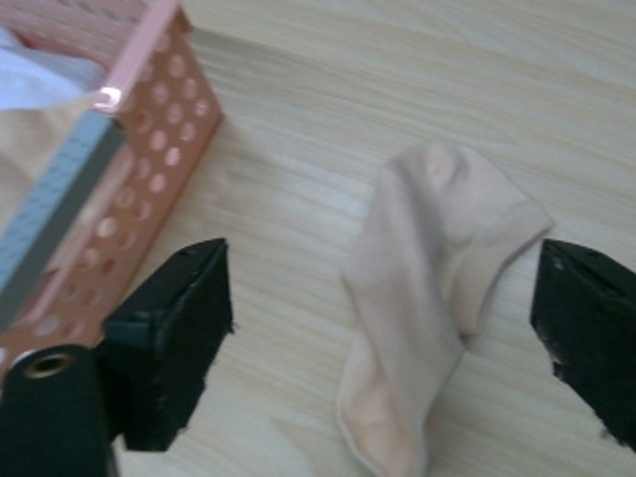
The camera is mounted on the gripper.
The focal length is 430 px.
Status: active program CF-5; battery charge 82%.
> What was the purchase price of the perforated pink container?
Cannot be determined from the photo.
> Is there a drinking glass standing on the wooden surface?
No, there is no drinking glass on the surface.
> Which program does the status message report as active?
The active program is CF-5.
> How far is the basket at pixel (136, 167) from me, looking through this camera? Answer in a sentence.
The basket at pixel (136, 167) lies at roughly 19.3 cm from the camera.
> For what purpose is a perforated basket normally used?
Storing and carrying items.
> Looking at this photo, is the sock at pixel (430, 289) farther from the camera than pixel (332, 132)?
nope
